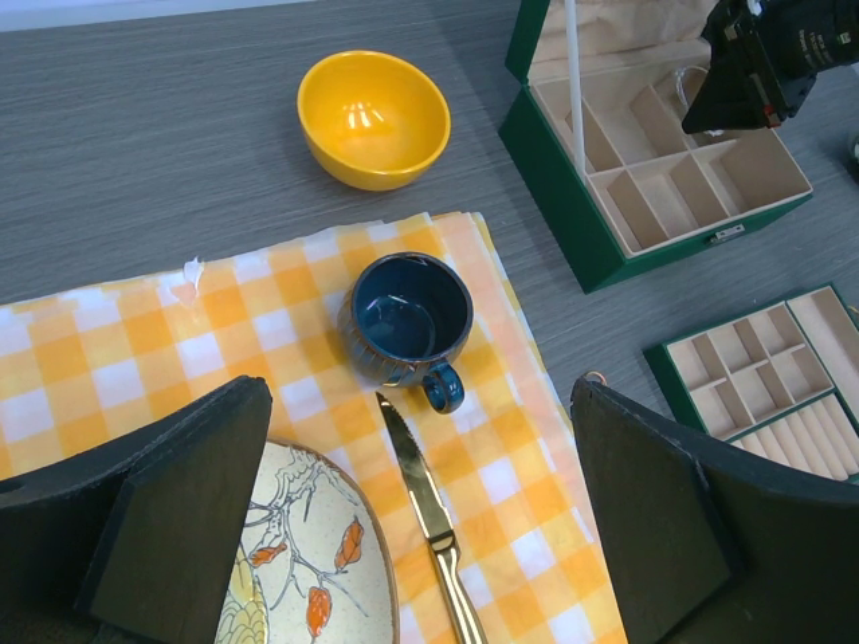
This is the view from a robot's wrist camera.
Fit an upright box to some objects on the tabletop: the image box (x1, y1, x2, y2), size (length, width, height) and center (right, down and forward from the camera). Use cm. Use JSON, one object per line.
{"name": "yellow bowl", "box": [297, 51, 451, 191], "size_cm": [11.0, 10.8, 5.6], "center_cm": [-4.4, -14.1, 40.5]}

